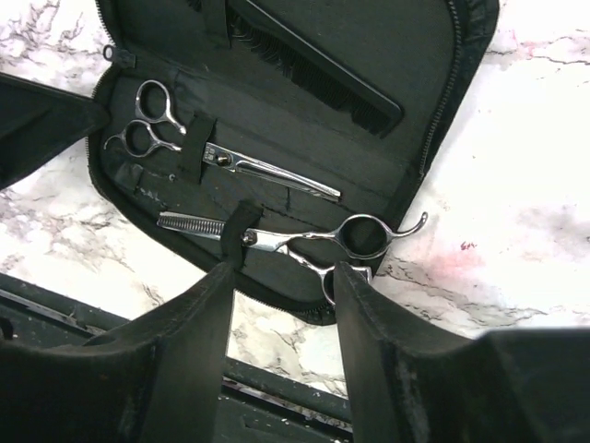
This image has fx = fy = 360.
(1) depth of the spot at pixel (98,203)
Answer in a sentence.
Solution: It's 26.9 cm away.
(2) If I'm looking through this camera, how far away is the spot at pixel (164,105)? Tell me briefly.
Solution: Depth: 22.7 cm.
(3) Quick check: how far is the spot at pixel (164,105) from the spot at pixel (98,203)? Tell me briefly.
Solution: roughly 9.8 cm
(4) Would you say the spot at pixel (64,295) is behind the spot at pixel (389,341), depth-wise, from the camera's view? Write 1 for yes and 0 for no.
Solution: 1
